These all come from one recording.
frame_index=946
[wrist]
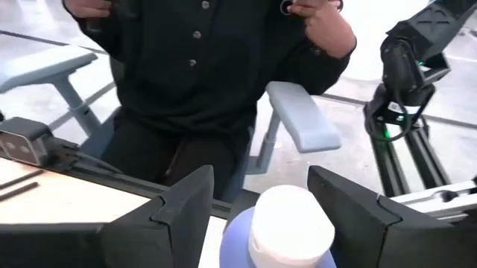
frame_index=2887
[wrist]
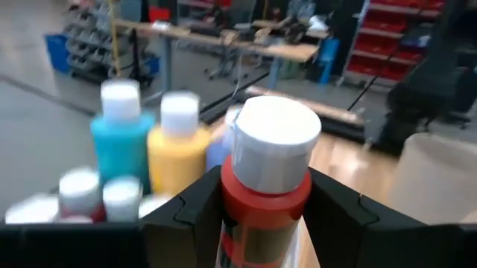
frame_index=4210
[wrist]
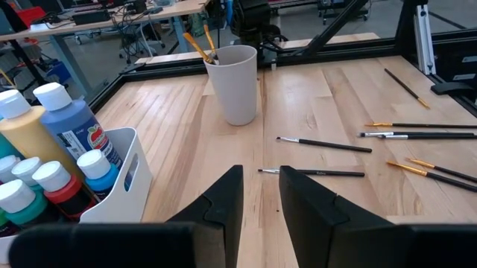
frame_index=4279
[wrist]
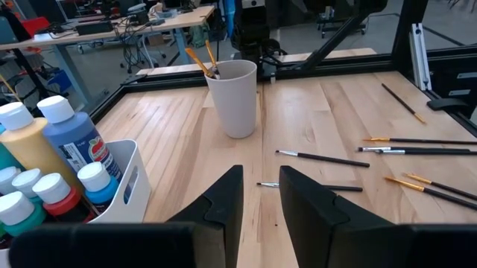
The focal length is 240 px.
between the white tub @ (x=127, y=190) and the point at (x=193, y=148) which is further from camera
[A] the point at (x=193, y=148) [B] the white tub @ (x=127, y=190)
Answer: [A]
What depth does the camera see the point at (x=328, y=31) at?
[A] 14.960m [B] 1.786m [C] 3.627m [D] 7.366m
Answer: [C]
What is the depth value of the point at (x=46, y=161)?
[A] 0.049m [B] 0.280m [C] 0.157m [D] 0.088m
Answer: [B]
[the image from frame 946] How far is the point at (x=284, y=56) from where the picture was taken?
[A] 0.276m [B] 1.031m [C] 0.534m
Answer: [C]
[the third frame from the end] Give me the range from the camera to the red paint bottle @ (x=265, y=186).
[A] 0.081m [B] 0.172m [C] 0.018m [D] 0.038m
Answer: [A]
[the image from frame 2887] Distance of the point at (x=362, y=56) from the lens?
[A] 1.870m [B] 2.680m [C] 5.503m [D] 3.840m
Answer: [D]
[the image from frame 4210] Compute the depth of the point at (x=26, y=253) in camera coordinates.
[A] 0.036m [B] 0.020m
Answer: [A]
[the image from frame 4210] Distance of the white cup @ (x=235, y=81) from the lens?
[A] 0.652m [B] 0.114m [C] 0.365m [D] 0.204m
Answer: [C]
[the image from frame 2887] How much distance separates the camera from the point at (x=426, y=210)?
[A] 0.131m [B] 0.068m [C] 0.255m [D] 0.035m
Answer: [C]
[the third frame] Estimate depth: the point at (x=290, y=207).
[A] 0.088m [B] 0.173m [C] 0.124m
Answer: [A]
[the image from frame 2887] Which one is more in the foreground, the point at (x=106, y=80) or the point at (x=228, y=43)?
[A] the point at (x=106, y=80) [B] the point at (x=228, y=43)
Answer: [B]
